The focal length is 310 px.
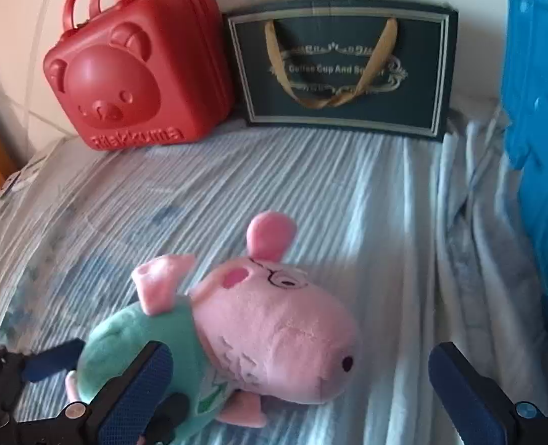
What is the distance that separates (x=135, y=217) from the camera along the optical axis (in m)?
0.35

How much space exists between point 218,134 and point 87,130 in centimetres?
19.1

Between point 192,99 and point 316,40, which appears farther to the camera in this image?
point 192,99

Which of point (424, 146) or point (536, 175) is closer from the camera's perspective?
point (536, 175)

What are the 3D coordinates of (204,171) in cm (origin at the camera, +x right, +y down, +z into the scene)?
(-8.7, -6.4, 38.0)

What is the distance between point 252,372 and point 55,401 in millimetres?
227

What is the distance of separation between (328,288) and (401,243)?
77 mm

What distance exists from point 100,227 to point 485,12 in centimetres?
62.6

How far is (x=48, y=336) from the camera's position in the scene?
25.3 cm

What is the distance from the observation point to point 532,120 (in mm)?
183

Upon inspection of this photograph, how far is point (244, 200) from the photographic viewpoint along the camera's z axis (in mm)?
332

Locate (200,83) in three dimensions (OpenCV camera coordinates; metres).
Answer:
(-0.086, -0.160, 0.326)

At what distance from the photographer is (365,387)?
17.9 centimetres

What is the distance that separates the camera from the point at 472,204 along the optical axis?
0.839 ft

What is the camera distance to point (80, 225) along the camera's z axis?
0.36 metres

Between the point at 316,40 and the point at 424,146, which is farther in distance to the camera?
the point at 424,146

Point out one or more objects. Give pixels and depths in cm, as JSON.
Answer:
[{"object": "bed sheet", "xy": [358, 222], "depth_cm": 28.4}, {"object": "red bear-face case", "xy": [141, 66], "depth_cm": 28.0}, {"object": "dark gift bag", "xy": [343, 68], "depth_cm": 30.0}]

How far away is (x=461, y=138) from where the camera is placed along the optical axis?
327 mm
